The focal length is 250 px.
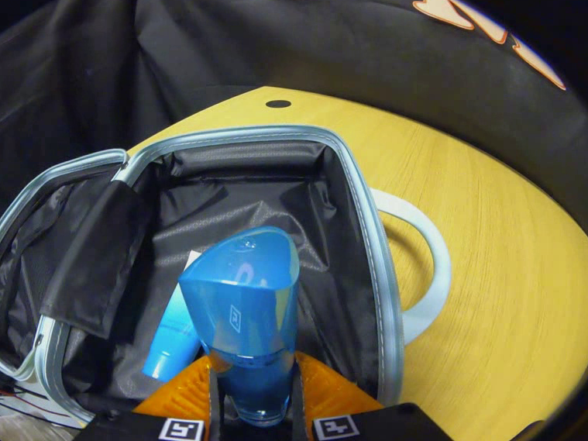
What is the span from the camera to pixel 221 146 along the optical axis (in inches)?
10.34

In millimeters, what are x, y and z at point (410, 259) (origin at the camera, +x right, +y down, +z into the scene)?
(126, 42, 245)

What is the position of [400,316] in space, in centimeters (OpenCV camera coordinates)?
(6.1, 5.7, 12.0)

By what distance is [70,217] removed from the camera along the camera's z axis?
0.645ft

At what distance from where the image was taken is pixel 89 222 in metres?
0.157

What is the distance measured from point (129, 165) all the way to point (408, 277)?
31.8 cm

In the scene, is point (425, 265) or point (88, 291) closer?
point (88, 291)

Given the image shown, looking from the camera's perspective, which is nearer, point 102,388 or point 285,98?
point 102,388

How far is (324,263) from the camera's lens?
0.202m

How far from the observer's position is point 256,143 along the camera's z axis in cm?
26.2

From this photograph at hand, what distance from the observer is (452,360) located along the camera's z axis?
166 mm

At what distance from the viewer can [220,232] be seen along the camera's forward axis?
0.237 meters

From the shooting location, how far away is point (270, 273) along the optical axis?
0.074 meters

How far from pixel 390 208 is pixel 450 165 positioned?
27.7 centimetres

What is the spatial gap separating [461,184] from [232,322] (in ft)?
1.369

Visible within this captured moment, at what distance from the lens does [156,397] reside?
66 mm

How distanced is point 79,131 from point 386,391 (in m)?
1.158

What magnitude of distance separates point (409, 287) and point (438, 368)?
97 mm

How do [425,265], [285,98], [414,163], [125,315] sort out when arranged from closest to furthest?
[125,315] < [425,265] < [414,163] < [285,98]

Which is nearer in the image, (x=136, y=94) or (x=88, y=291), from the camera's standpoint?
(x=88, y=291)

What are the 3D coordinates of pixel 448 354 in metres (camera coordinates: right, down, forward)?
(0.156, 0.133, 0.171)

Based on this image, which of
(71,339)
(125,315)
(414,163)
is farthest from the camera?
(414,163)

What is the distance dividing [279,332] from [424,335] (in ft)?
0.612
